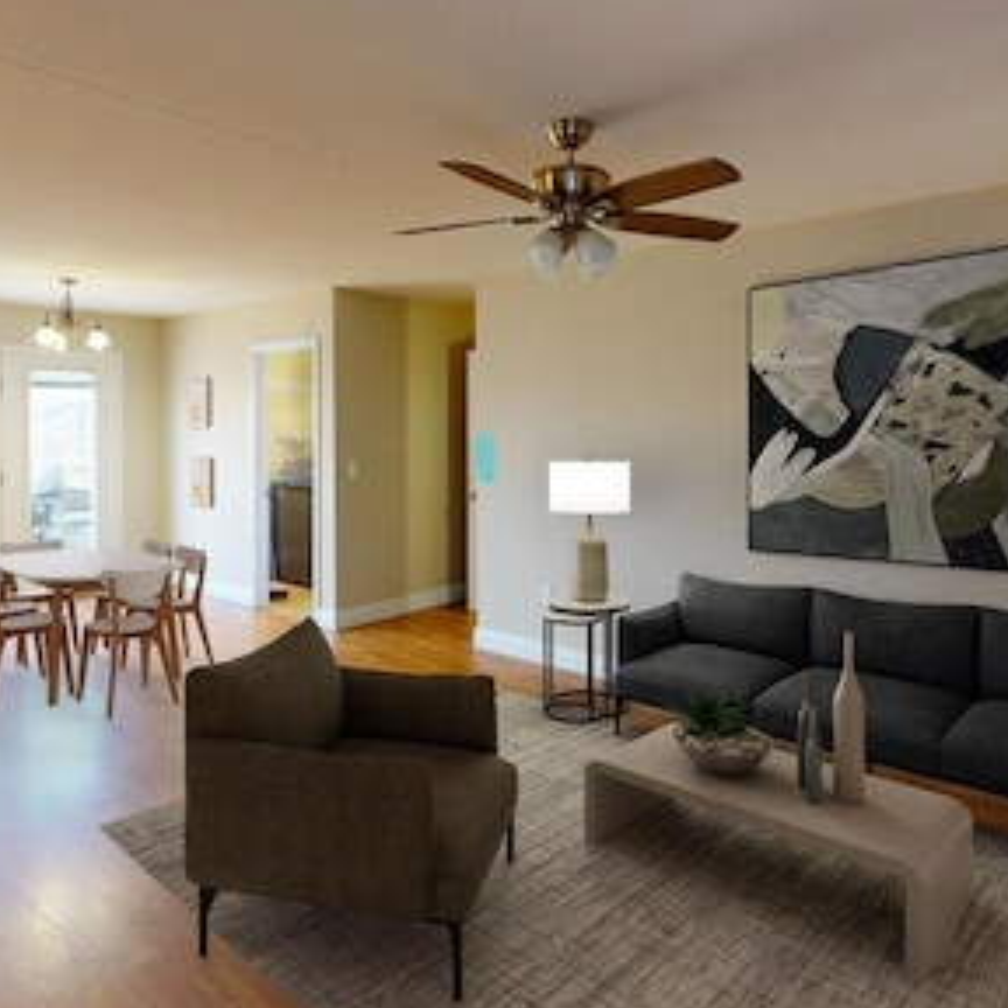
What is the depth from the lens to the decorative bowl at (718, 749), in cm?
287.5
